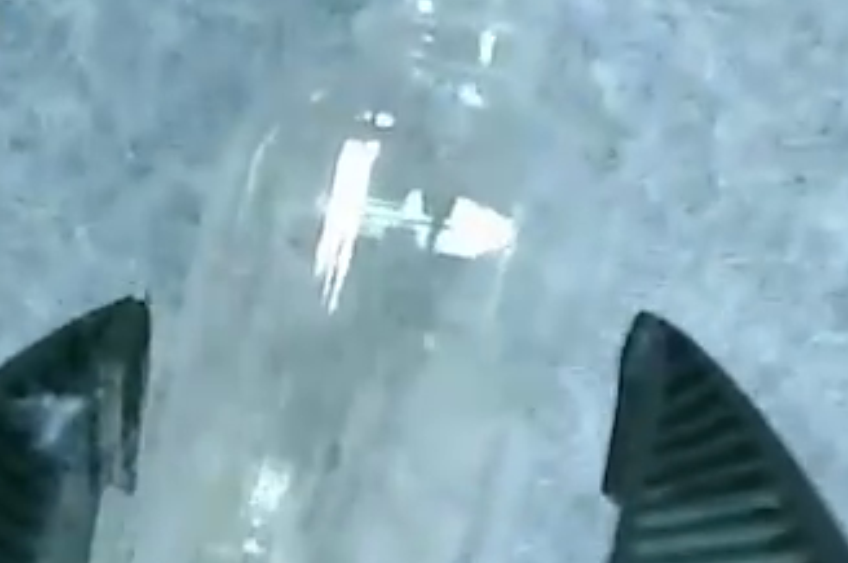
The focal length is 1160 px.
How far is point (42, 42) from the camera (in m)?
0.14
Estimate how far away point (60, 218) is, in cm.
14.6
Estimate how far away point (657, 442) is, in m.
0.10
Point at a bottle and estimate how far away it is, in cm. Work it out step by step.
Location: (334, 388)
Edge pixels: (185, 302), (520, 390)
Size in pixels = sqrt((520 - 185)^2 + (390 - 302)^2) = 346 px
Physical size ≈ 4.6 cm
Depth = focal length * physical size / size in pixels = 1160 * 4.6 / 346 = 15.4 cm
